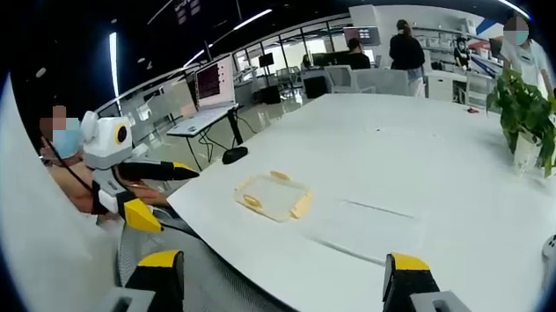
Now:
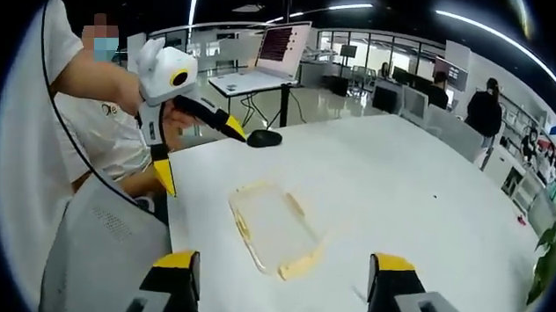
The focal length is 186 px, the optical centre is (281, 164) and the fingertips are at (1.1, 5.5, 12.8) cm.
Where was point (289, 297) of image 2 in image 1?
[306, 225]
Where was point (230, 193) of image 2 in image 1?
[232, 194]
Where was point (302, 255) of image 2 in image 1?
[300, 197]
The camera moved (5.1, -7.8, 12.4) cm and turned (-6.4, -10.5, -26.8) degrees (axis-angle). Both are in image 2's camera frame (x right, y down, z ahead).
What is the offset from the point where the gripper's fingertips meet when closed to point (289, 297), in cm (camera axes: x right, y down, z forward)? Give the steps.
Match in image 1: (306, 225)
Lens distortion: too large to triangulate
Depth by eye: about 20.4 cm
Right of the camera: about 1.2 cm
Down from the camera: about 18.0 cm
From the fingertips = (right, down, depth) - fingertips = (1.2, 18.0, 20.4) - (1.1, 5.5, 12.8) = (0.1, 12.5, 7.6) cm
Between the fingers? no
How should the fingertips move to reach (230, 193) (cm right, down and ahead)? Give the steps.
Match in image 1: (232, 194)
Lens distortion: small
Without the rotation = (232, 194) rotated by (6.4, 10.5, 26.8) degrees = (263, 156)
Disparity in y = 156 - 193 = -37 px
Pixels from centre = 156 - 164 = -8 px
Depth = (focal length * move down - pixels from centre * move ahead) / disparity = (186 * (-7.8) - (-8) * 12.4) / (-37) = (-1450.8 - (-99.2)) / (-37) = -1351.6 / (-37) = 36.5 cm
Right of the camera: about -10.4 cm
Down from the camera: about 5.9 cm
From the fingertips = (right, down, depth) - fingertips = (-10.4, 5.9, 36.5) - (1.1, 5.5, 12.8) = (-11.5, 0.4, 23.7) cm
Between the fingers? no
